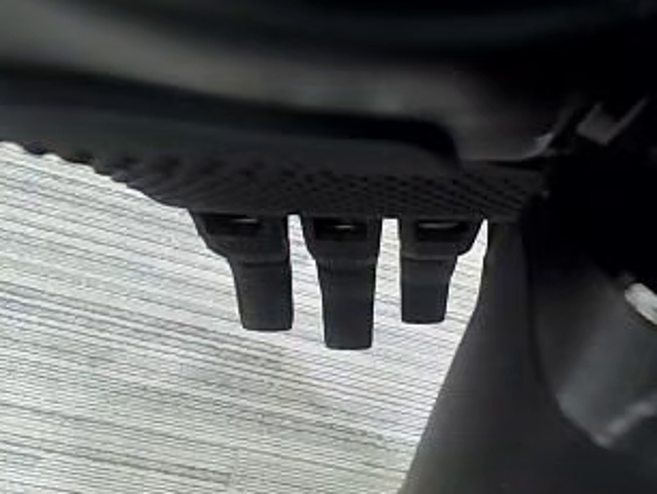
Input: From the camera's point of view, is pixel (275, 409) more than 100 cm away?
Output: no
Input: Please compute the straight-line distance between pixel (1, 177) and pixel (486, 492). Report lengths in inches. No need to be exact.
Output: 27 in
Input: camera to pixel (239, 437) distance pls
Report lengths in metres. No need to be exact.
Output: 0.61 m
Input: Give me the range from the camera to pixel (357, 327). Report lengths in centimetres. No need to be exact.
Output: 23 cm
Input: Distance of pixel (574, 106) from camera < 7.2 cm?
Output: yes
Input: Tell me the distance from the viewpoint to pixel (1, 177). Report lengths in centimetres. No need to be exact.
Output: 68 cm
